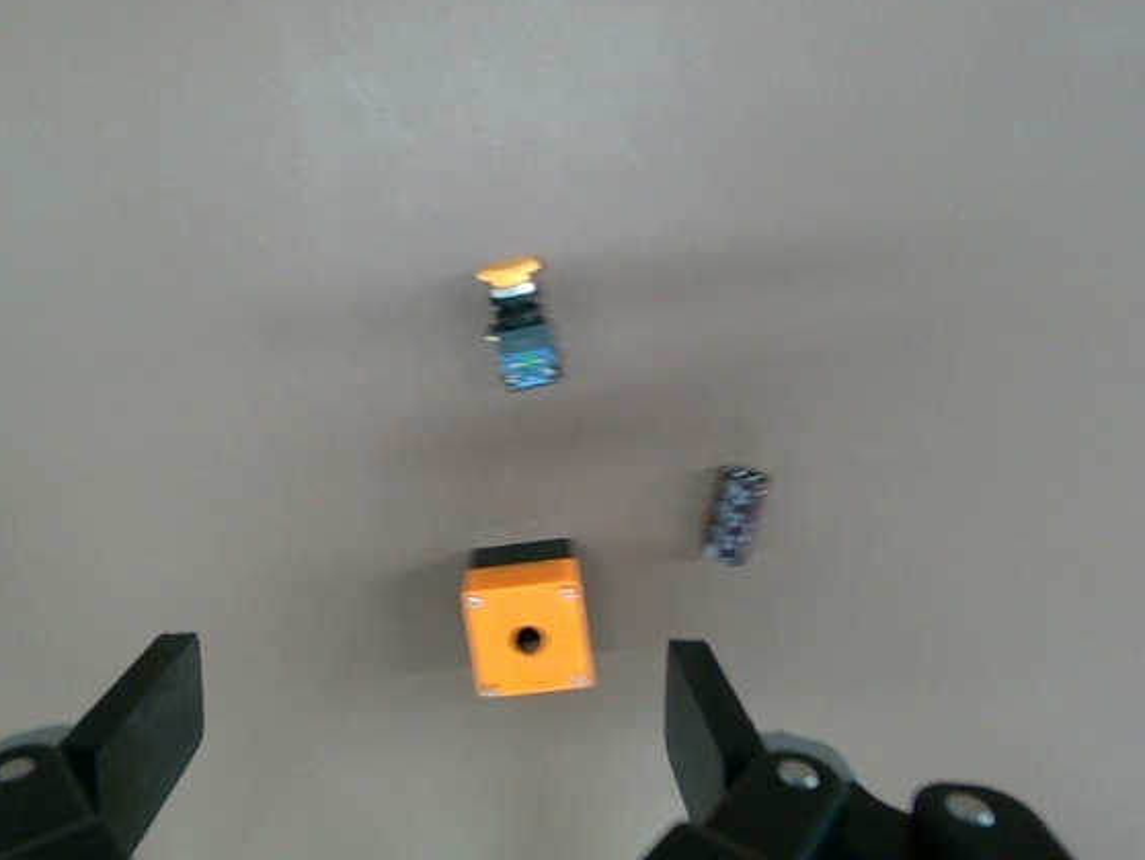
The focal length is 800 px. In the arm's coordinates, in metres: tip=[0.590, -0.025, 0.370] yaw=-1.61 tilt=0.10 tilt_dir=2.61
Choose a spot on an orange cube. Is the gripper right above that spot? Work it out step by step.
Orange cube: pixel (530, 627)
Where the gripper would land: (497, 352)
Offset right in the image ≈ 0.020 m
Offset up in the image ≈ -0.180 m
Image right, in the arm's axes = (cos(yaw), sin(yaw)) = (cos(-1.61), sin(-1.61)) = (-0.039, -0.999)
Image up, in the arm's axes = (-sin(yaw), cos(yaw)) = (0.999, -0.039)
Move = offset right × image right + offset up × image up = 0.020 × (-0.039, -0.999) + (-0.180) × (0.999, -0.039) = (-0.181, -0.013) m
New position = tip + move = (0.590, -0.025) + (-0.181, -0.013) = (0.409, -0.038) m
Length of the move = √((-0.181)² + (-0.013)²) = 0.181 m
Lined up (within 0.02 m)? 0.181 ≥ 0.02, so no
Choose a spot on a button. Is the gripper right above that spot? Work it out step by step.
Button: pixel (522, 327)
Where the gripper would land: (497, 352)
Offset right in the image ≈ 0.015 m
Offset up in the image ≈ 0.015 m
Image right, in the arm's axes = (cos(yaw), sin(yaw)) = (cos(-1.61), sin(-1.61)) = (-0.039, -0.999)
Image up, in the arm's axes = (-sin(yaw), cos(yaw)) = (0.999, -0.039)
Move = offset right × image right + offset up × image up = 0.015 × (-0.039, -0.999) + 0.015 × (0.999, -0.039) = (0.014, -0.016) m
New position = tip + move = (0.590, -0.025) + (0.014, -0.016) = (0.604, -0.041) m
Length of the move = √(0.014² + (-0.016)²) = 0.021 m
Lined up (within 0.02 m)? 0.021 ≥ 0.02, so no
